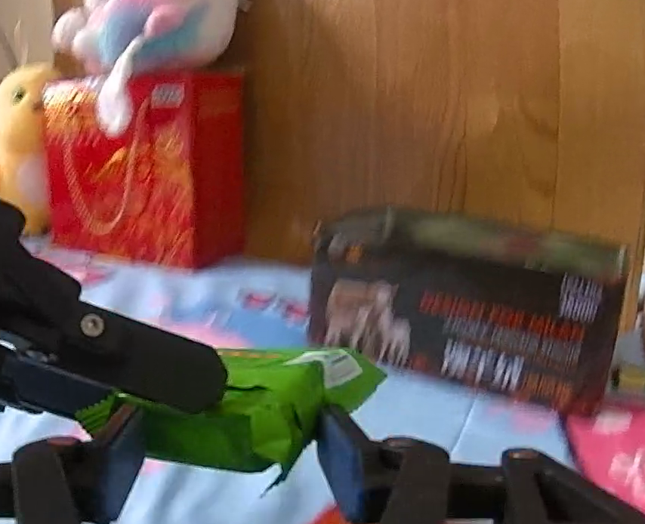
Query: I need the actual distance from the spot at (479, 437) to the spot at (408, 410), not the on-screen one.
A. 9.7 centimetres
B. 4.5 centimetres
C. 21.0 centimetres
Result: B.
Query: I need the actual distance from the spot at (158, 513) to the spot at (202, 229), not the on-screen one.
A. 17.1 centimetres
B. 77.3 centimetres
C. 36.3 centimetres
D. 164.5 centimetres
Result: C.
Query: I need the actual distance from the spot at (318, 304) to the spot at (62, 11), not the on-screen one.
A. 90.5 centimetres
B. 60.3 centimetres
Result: B.
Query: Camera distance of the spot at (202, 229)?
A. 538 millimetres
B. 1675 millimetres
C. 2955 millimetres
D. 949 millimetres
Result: A.
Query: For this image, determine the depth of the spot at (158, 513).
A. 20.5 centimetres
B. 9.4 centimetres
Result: A.
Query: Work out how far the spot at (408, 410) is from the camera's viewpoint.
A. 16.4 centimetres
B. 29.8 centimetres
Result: B.
